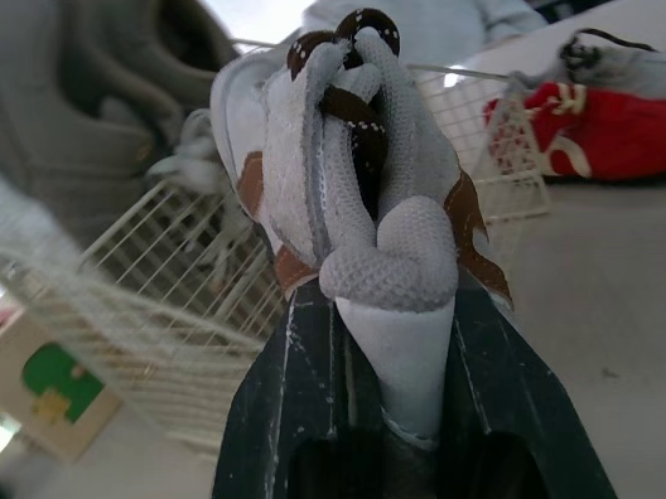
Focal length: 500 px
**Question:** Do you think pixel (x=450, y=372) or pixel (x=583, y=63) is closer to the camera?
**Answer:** pixel (x=450, y=372)

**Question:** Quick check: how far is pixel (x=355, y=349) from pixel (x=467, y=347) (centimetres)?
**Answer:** approx. 1.4 centimeters

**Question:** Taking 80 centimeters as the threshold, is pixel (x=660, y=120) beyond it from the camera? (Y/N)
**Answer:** N

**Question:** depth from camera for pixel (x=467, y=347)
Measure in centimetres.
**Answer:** approx. 6.1 centimeters

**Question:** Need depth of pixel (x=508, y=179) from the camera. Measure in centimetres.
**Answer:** approx. 38.9 centimeters

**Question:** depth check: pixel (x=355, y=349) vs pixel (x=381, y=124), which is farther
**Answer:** pixel (x=381, y=124)

